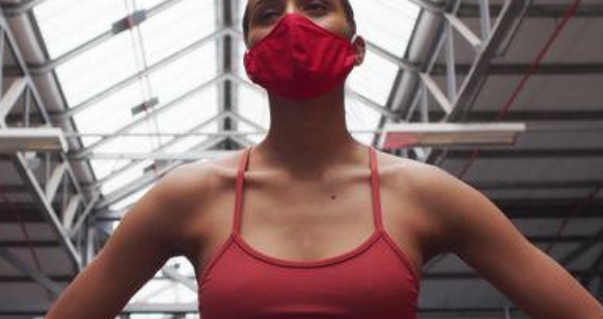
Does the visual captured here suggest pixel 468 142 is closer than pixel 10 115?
Yes

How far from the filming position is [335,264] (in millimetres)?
1399

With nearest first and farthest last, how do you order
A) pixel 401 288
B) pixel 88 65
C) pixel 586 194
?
pixel 401 288 < pixel 88 65 < pixel 586 194

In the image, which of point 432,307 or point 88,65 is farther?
point 432,307

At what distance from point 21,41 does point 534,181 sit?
6.58 meters

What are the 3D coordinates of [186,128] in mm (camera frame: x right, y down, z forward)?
(-1503, -410, 14907)

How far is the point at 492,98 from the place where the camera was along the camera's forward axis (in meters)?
12.0

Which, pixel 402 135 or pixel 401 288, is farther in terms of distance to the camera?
pixel 402 135

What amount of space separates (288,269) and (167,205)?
244 millimetres

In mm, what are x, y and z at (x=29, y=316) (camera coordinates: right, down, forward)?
(-3386, 1954, 14098)

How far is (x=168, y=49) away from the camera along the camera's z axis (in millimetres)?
12583

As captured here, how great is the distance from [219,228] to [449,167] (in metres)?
12.3

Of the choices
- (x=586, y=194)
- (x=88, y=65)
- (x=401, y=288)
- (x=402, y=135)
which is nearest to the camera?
(x=401, y=288)

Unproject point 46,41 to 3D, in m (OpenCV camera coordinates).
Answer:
(-2.52, -1.16, 11.22)

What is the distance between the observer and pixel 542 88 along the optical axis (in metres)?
11.8

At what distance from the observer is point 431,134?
29.6ft

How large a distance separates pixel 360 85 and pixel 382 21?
1.50m

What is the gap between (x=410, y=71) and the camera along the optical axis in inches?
470

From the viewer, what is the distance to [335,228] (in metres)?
1.47

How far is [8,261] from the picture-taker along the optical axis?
1473cm

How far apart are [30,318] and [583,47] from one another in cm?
779

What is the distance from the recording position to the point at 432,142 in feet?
29.9

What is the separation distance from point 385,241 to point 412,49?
10.5 meters
